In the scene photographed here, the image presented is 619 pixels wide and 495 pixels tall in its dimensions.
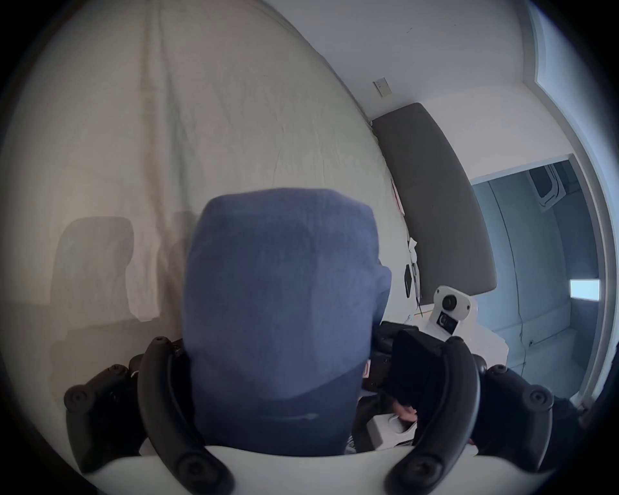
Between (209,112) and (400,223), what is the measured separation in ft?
2.840

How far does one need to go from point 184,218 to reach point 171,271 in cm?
2.7

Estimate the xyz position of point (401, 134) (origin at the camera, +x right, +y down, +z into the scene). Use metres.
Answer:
(0.690, -0.856, 1.088)

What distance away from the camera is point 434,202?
93.1 centimetres

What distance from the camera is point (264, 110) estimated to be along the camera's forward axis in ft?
0.495

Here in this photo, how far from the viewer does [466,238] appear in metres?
0.791

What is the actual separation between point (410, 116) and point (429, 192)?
69.6cm

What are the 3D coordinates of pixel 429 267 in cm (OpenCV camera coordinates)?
(69.3, 11.0, 91.2)

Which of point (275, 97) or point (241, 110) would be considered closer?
point (241, 110)

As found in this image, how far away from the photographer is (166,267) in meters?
0.067

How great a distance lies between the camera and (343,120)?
42.9 centimetres

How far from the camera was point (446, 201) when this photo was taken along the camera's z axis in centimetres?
88.1

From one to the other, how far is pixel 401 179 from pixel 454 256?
0.606 meters

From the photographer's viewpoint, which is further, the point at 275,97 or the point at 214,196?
the point at 275,97

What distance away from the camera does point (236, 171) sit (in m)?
0.112

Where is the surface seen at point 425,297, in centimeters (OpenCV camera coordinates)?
(67.0, 28.6, 90.2)

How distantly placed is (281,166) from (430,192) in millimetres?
1144

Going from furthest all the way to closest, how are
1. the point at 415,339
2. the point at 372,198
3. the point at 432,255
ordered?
the point at 432,255 > the point at 372,198 > the point at 415,339

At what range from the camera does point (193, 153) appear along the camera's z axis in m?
0.086

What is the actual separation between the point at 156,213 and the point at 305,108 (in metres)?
0.273

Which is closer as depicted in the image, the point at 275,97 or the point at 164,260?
the point at 164,260

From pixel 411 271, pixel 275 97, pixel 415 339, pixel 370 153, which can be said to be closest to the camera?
pixel 415 339

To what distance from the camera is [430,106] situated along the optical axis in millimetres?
978
